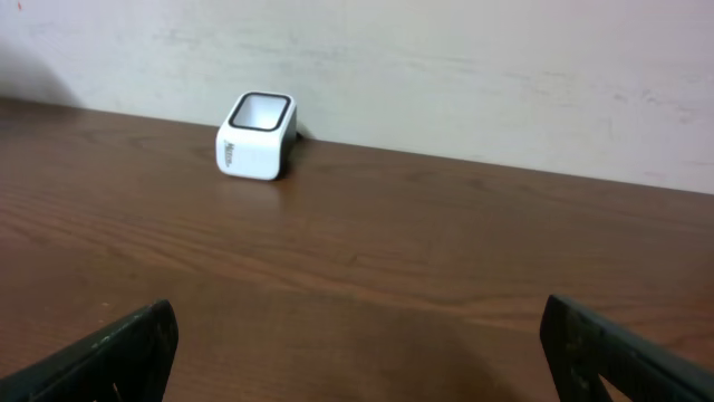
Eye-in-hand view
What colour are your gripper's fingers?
Black
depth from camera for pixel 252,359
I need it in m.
0.260 m
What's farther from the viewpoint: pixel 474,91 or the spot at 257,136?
pixel 474,91
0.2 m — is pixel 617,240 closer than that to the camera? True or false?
false
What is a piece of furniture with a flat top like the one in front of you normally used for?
Putting things on
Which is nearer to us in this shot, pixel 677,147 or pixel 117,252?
pixel 117,252
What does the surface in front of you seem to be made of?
It seems to be made of wood, or something with a wood-grain finish.
